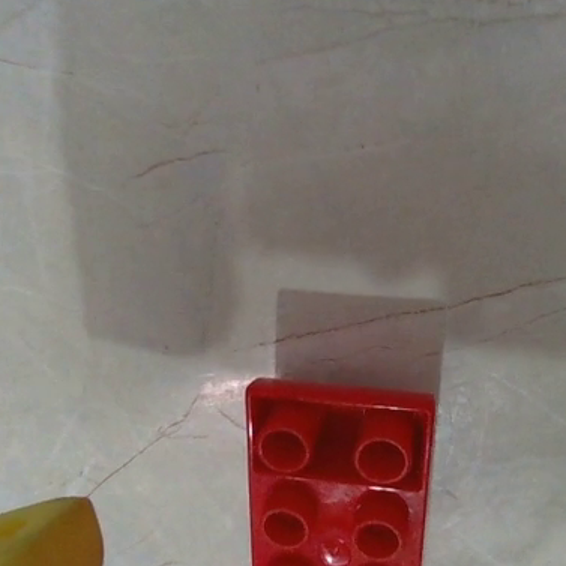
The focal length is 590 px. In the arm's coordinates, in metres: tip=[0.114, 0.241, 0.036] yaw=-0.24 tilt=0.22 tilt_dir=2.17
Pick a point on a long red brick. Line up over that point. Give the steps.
Long red brick: at (340, 520)
Spot straight below the gripper: (362, 492)
Offset right in the image ≈ -0.005 m
Offset up in the image ≈ -0.008 m
Image right, in the arm's axes = (cos(yaw), sin(yaw)) = (cos(-0.24), sin(-0.24)) = (0.971, -0.238)
Image up, in the arm's axes = (-sin(yaw), cos(yaw)) = (0.238, 0.971)
Move = offset right · image right + offset up · image up = -0.005 · (0.971, -0.238) + (-0.008) · (0.238, 0.971) = (-0.007, -0.007) m
New position = tip + move = (0.114, 0.241) + (-0.007, -0.007) = (0.107, 0.234) m
Distance to move = √((-0.007)² + (-0.007)²) = 0.010 m
Lined up to begin with (within 0.02 m)? 0.010 < 0.02, so yes
